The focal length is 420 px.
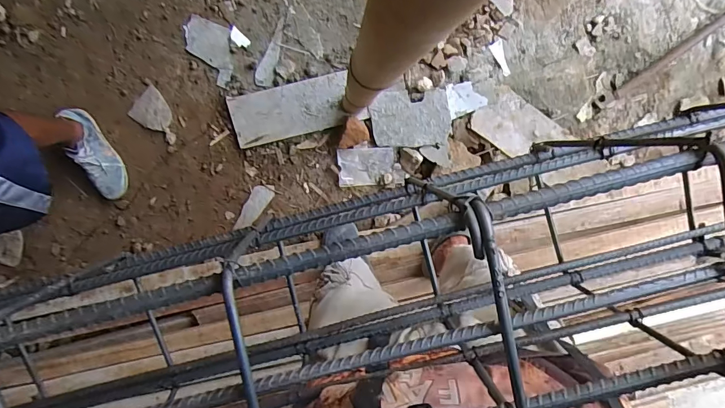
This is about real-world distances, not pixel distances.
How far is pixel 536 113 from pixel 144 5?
1.209 metres

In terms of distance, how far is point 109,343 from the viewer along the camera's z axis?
142.9 centimetres

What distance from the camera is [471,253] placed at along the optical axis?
77.6 cm

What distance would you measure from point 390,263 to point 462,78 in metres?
0.590

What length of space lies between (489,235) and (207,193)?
1211 mm

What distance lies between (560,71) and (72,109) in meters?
1.456

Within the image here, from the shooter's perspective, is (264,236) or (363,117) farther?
(363,117)

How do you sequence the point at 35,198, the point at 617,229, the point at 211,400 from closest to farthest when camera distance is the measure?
the point at 211,400, the point at 35,198, the point at 617,229

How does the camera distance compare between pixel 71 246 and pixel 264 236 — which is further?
pixel 71 246

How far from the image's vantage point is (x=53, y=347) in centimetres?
140.9

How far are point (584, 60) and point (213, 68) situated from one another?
3.663 ft

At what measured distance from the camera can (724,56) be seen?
1.277m

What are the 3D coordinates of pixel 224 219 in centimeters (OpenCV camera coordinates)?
(-44.1, 4.9, 133.7)

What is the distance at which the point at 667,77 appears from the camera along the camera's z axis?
1.287 m

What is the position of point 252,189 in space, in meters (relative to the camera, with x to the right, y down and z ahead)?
(-0.348, -0.044, 1.322)

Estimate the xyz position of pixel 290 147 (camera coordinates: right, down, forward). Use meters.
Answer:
(-0.224, -0.176, 1.309)

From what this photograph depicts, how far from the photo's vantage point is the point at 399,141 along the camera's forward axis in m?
1.294

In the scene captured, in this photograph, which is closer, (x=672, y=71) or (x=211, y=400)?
(x=211, y=400)

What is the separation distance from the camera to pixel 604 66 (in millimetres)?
1277

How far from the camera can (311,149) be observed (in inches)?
51.69

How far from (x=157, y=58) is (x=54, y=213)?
1.850 feet

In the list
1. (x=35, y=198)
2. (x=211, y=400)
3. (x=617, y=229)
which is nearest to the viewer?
(x=211, y=400)

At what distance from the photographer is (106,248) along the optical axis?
1.422 meters
